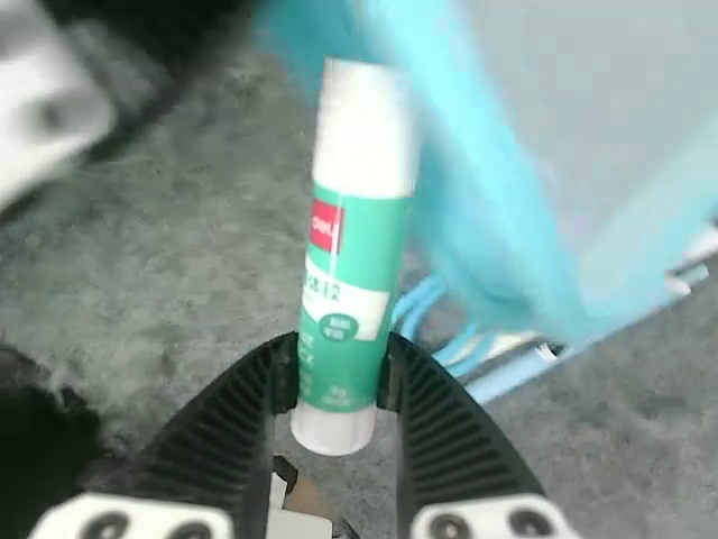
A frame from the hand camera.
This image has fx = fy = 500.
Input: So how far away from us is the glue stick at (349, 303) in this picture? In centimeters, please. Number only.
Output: 11.5
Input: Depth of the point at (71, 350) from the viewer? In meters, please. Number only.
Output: 0.232
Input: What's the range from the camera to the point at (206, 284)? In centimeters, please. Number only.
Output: 22.1
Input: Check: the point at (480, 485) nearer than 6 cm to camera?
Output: No
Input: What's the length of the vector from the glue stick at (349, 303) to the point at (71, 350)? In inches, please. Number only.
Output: 7.0
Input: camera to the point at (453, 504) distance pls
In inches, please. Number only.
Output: 3.2
